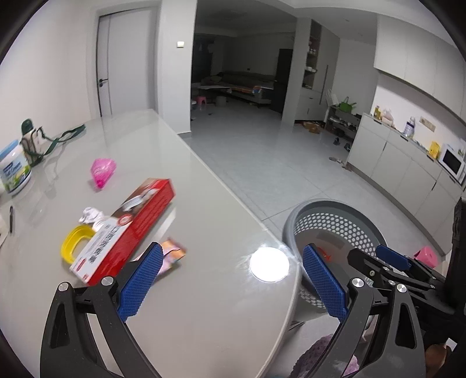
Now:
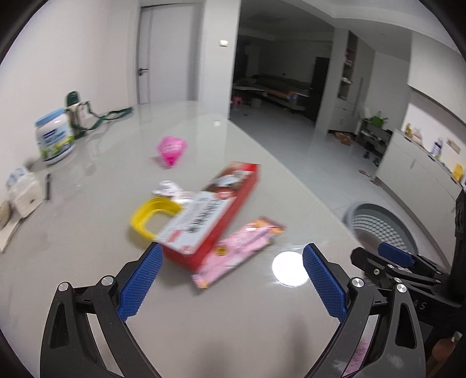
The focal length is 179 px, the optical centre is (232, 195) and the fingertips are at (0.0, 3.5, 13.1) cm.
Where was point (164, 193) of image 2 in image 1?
[86, 220]
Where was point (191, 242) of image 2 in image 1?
[89, 272]
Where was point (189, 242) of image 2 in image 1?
[88, 271]
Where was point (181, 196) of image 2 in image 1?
[98, 221]
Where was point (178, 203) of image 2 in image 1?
[95, 230]
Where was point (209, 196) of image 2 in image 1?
[113, 223]
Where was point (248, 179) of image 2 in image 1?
[153, 199]
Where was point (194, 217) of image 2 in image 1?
[96, 246]
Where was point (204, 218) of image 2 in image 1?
[102, 247]
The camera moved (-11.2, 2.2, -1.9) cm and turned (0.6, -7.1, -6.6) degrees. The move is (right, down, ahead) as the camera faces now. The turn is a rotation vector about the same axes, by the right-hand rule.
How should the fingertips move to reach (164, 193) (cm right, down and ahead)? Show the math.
In image 1: (86, 220)
Lens distortion: too large to triangulate
Depth ~ 27.4 cm
Right of the camera ~ -11.1 cm
Down from the camera ~ -0.3 cm
Offset = (right, down, depth) - fingertips = (-11.1, -0.3, 27.4) - (0.0, 3.5, 13.1) = (-11.1, -3.8, 14.3) cm
Is that point where the fingertips would close? no
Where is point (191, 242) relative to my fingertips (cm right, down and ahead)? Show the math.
In image 1: (89, 272)
Lens distortion: too large to triangulate
Depth ~ 18.1 cm
Right of the camera ~ -4.4 cm
Down from the camera ~ 5.1 cm
Offset = (right, down, depth) - fingertips = (-4.4, 5.1, 18.1) - (0.0, 3.5, 13.1) = (-4.4, 1.6, 5.0) cm
Is that point where the fingertips would close? no
